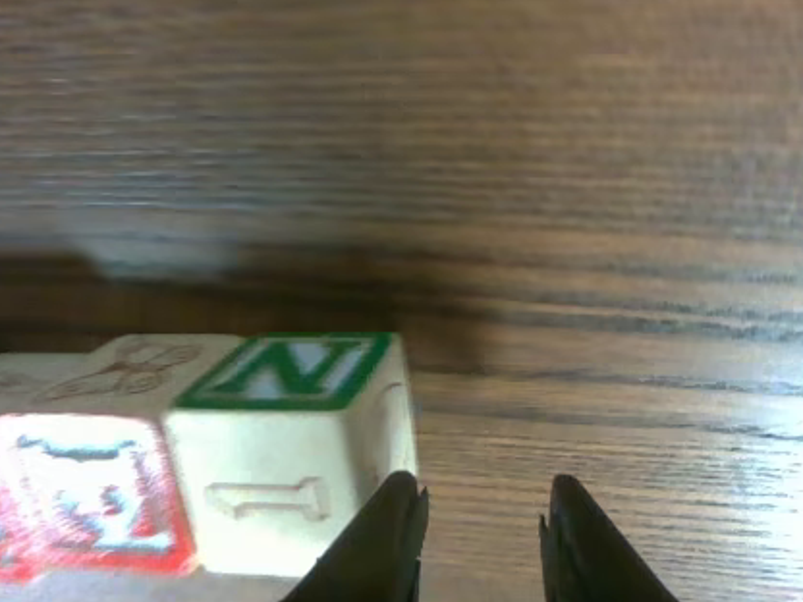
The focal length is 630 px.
Measuring horizontal pixel position from the image's left edge, is the brown drawing seen at (x=134, y=375) farther from that edge than the green-edged block seen at (x=294, y=371)?
(A) yes
(B) no
-> (B) no
Suppose the robot is aiming for the brown drawing seen at (x=134, y=375) but is positioned above the light-wood block seen at (x=288, y=429) by mistake. To fix this, should it move left or right?
(A) right
(B) left
-> (B) left
